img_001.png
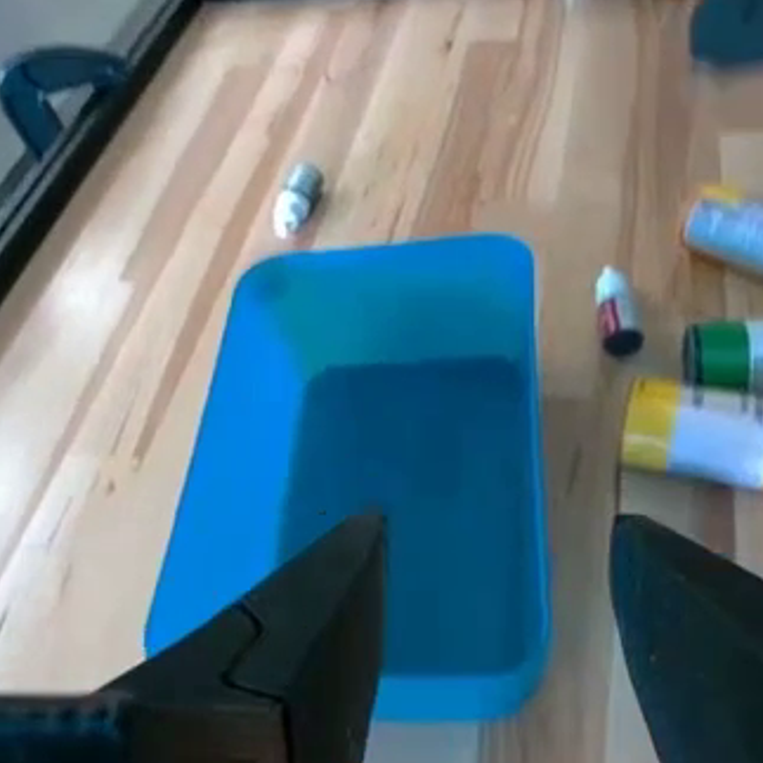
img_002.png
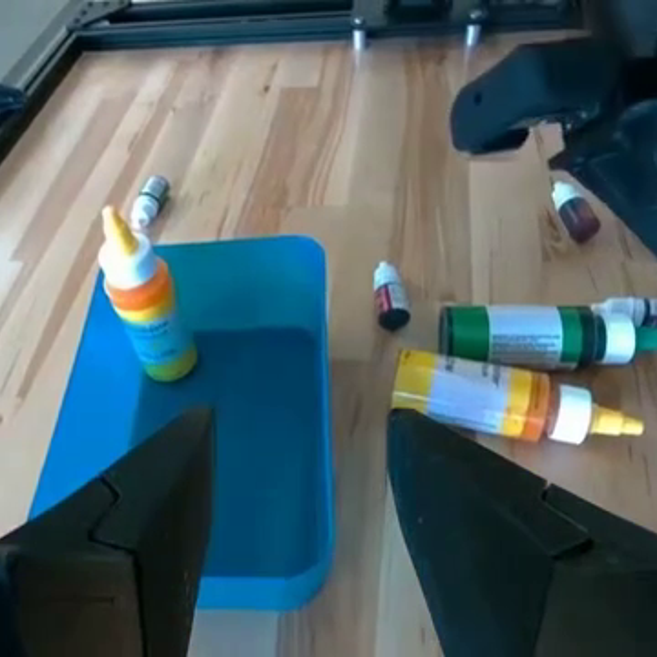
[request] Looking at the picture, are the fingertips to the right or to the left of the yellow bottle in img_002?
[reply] Right
